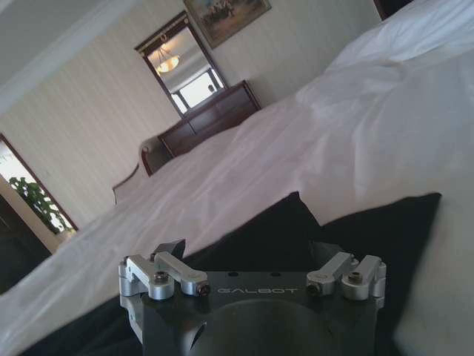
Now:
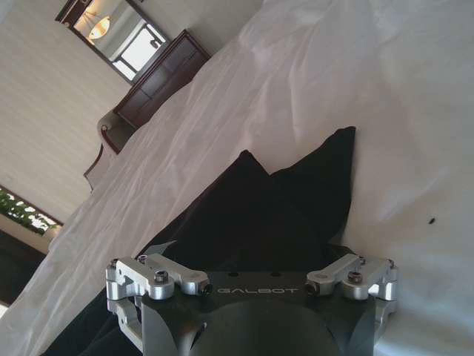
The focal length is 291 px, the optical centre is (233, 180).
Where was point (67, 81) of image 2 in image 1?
[126, 101]
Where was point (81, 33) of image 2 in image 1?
[152, 64]
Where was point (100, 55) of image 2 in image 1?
[162, 87]
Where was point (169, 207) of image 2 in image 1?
[192, 237]
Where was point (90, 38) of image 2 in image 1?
[158, 70]
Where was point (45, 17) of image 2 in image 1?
[126, 45]
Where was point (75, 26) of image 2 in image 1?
[148, 57]
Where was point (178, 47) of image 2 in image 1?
[233, 94]
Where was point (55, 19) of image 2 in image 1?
[134, 48]
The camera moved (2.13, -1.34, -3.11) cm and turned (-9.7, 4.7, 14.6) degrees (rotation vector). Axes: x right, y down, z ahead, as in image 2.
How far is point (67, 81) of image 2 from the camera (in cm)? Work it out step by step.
Match in image 1: (126, 101)
Lens distortion: small
Without the rotation = (126, 101) rotated by (9.7, -4.7, -14.6) degrees = (66, 78)
Parallax in y = 78 - 81 = -3 px, too small to triangulate
Estimated depth ≈ 337.0 cm
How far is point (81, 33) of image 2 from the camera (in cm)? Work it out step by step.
Match in image 1: (152, 64)
Lens distortion: small
Without the rotation = (152, 64) rotated by (9.7, -4.7, -14.6) degrees = (81, 29)
Parallax in y = 29 - 33 = -4 px, too small to triangulate
Estimated depth ≈ 312.9 cm
